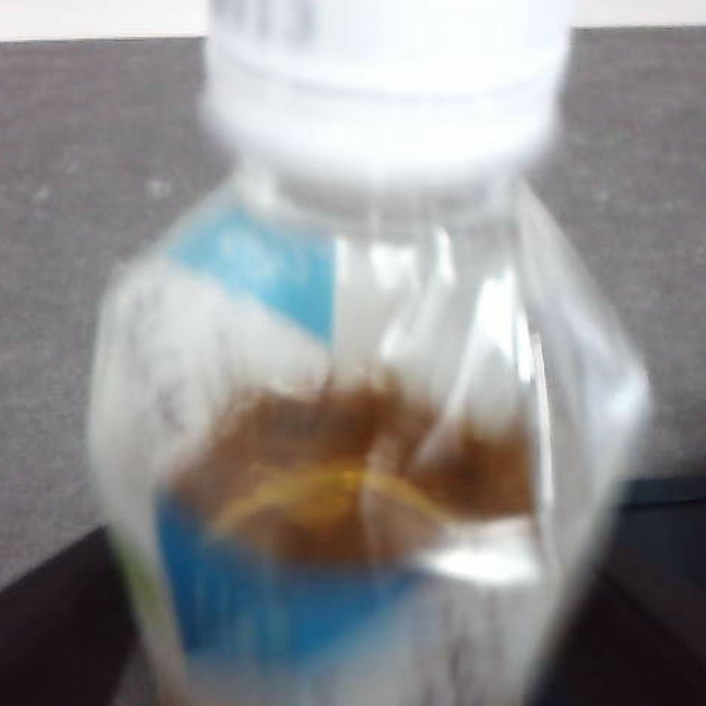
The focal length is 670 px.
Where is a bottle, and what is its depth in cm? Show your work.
Location: (369, 383)
Edge pixels: (96, 353), (636, 353)
Span in pixels = 636 - 96 = 540 px
True span: about 25.3 cm
Distance = focal length * true span / span in pixels = 670 * 25.3 / 540 = 31.4 cm
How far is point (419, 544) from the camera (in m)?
0.210
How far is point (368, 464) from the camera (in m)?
0.273
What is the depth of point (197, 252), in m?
0.359
